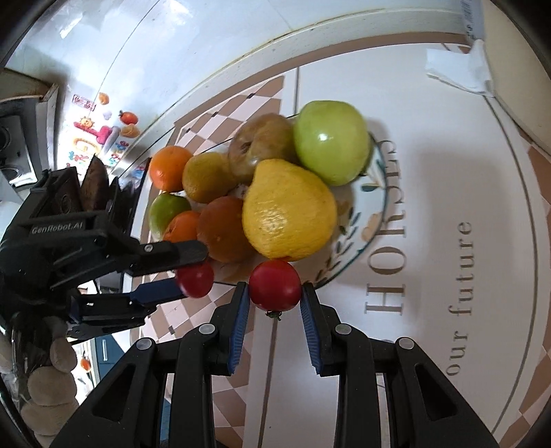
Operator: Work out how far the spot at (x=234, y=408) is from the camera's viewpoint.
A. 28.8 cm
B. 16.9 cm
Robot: B
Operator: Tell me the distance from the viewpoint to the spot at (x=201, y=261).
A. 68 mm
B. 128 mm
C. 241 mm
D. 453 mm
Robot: B
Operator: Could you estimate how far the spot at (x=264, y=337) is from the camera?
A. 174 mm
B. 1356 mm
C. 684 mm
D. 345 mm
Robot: A
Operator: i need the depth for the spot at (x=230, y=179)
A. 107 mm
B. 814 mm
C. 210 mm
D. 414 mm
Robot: C
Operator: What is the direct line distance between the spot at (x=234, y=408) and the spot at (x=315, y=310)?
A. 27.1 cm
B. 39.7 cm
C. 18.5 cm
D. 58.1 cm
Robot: C
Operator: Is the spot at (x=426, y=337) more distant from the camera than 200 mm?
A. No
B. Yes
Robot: A
